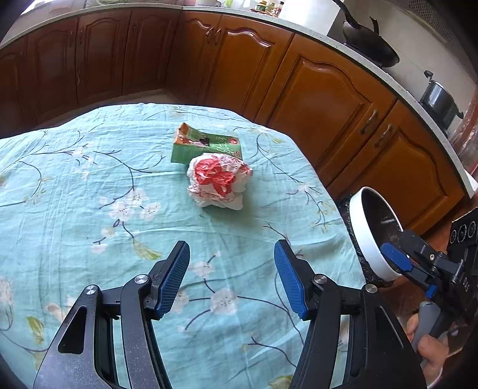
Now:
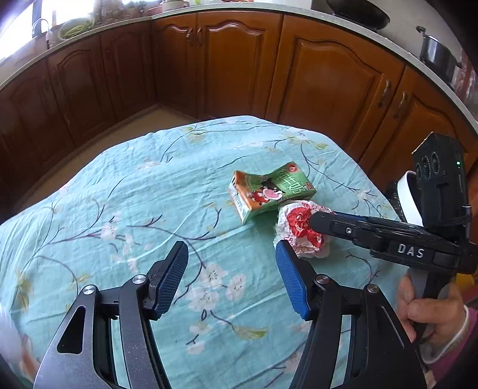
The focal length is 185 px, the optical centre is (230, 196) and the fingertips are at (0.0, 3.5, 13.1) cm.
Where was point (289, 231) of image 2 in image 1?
[195, 178]
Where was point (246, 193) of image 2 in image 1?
[181, 136]
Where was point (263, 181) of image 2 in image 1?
[201, 138]
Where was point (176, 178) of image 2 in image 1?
[142, 130]
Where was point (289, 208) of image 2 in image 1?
[200, 158]
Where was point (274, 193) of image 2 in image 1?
[201, 144]
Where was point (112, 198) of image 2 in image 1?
[92, 132]
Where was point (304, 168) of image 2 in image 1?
[252, 151]
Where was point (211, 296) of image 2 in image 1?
[128, 211]
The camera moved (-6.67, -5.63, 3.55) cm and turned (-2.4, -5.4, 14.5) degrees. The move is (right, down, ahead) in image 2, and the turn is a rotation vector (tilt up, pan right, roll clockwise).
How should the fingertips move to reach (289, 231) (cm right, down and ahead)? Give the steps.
Match in image 1: (195, 178)
Lens distortion: small
With the camera's turn undone = (195, 178) rotated by (2.4, 5.4, -14.5) degrees = (208, 178)
Disparity in x = 208 − 289 = -81 px
Pixels from centre = 208 − 230 = -22 px
Depth = (focal length × move right − pixels from centre × move ahead) ÷ disparity = (185 × (-6.67) − (-22) × 3.55) ÷ (-81) = (-1233.95 − (-78.1)) ÷ (-81) = -1155.85 ÷ (-81) = 14.3 cm
Right of the camera ≈ 4.8 cm
Down from the camera ≈ 2.8 cm
From the fingertips = (right, down, depth) − fingertips = (4.8, 2.8, 14.3) − (0.0, 3.5, 13.1) = (4.8, -0.7, 1.2) cm
Between the fingers? maybe
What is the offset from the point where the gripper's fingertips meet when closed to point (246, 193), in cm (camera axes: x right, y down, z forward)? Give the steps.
Match in image 1: (181, 136)
Lens distortion: small
With the camera's turn undone = (181, 136) rotated by (2.4, 5.4, -14.5) degrees = (184, 141)
Disparity in x = 184 − 246 = -62 px
Pixels from centre = 184 − 230 = -46 px
Depth = (focal length × move right − pixels from centre × move ahead) ÷ disparity = (185 × (-6.67) − (-46) × 3.55) ÷ (-62) = (-1233.95 − (-163.3)) ÷ (-62) = -1070.65 ÷ (-62) = 17.3 cm
Right of the camera = (x − centre x) × depth ÷ focal length = (246 − 230) × 17.3 ÷ 185 = 1.5 cm
Down from the camera = (y − centre y) × depth ÷ focal length = (193 − 196) × 17.3 ÷ 185 = -0.3 cm
From the fingertips = (right, down, depth) − fingertips = (1.5, -0.3, 17.3) − (0.0, 3.5, 13.1) = (1.5, -3.8, 4.2) cm
Between the fingers? no
